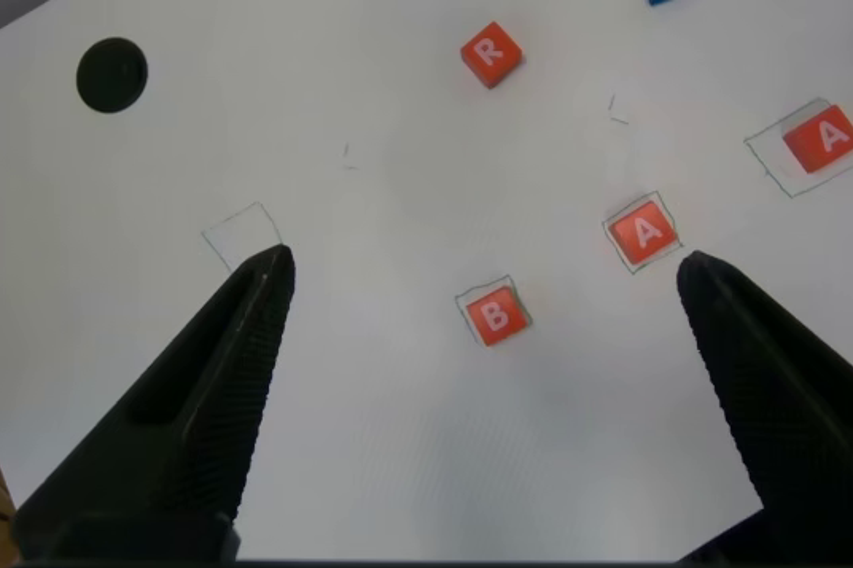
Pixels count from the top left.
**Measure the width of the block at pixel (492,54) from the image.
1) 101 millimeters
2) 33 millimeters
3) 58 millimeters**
2) 33 millimeters

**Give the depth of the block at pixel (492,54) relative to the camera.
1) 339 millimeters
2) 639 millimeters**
1) 339 millimeters

